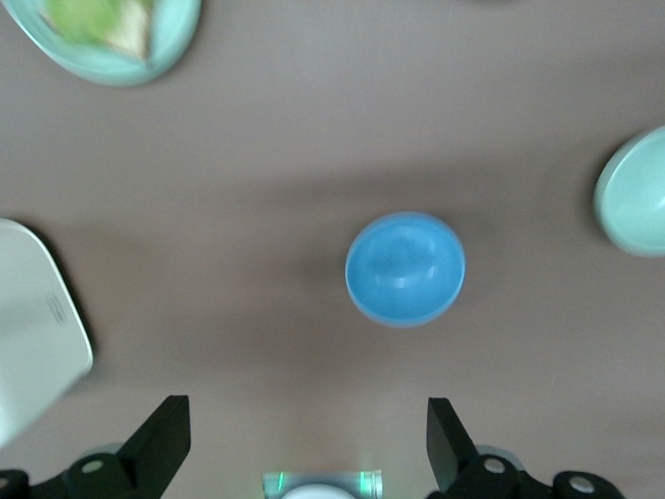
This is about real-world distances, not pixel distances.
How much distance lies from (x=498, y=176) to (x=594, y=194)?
0.11 metres

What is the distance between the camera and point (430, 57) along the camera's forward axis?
1.375ft

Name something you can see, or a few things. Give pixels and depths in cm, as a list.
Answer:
- toaster (31, 334): 46.5 cm
- green bowl (635, 192): 45.4 cm
- blue bowl (404, 268): 49.6 cm
- plate (167, 42): 41.7 cm

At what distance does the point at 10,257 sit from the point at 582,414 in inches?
30.54

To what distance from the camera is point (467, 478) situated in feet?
0.33

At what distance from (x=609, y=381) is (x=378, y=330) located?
1.092ft

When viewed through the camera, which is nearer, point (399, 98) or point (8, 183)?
point (399, 98)

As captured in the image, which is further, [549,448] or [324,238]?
[549,448]

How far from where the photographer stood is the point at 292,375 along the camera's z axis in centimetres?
57.5

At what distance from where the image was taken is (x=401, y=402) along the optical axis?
23.01 inches

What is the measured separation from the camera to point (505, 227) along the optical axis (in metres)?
0.48

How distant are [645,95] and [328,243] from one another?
1.245 feet

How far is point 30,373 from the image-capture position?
1.494 feet

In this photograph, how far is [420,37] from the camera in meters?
0.41

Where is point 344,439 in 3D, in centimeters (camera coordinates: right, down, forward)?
(1.3, 28.4, 61.4)

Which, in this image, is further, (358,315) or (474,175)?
(358,315)

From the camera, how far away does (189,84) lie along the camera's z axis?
0.44 metres

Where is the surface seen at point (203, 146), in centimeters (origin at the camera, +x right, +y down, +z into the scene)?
(-15.3, -12.4, 46.2)
